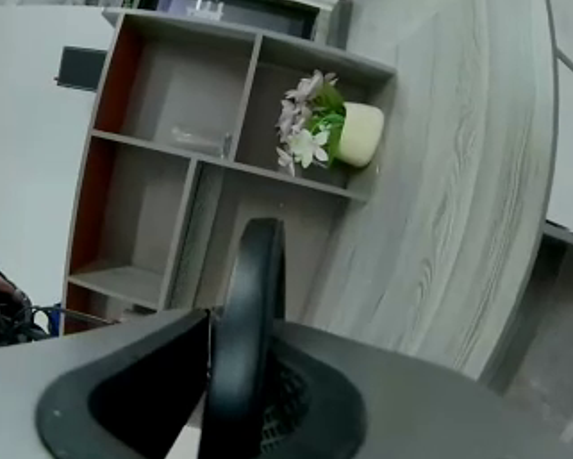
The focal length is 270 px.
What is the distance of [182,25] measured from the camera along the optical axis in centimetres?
40.0

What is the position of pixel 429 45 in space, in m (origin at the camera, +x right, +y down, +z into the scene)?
(0.255, -0.288, 0.378)

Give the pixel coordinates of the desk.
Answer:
(484, 172)

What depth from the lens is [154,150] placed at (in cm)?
53.9

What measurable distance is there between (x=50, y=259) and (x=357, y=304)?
74.2cm

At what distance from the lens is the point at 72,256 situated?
1.448ft

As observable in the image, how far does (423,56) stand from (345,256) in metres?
0.394

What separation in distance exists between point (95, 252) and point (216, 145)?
39.5 cm

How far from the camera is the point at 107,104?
1.369 ft

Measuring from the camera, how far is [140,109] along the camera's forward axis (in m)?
0.514

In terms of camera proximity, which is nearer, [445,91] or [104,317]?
[445,91]

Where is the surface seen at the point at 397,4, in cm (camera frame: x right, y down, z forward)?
(105.0, -180.6, 180.2)

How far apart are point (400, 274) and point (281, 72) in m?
0.483

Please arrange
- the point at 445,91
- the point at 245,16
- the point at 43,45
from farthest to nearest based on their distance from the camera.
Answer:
1. the point at 245,16
2. the point at 43,45
3. the point at 445,91

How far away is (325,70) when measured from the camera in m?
0.530

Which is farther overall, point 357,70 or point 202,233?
point 202,233

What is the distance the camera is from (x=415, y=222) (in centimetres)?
38.5

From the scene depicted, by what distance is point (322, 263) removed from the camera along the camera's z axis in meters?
0.658
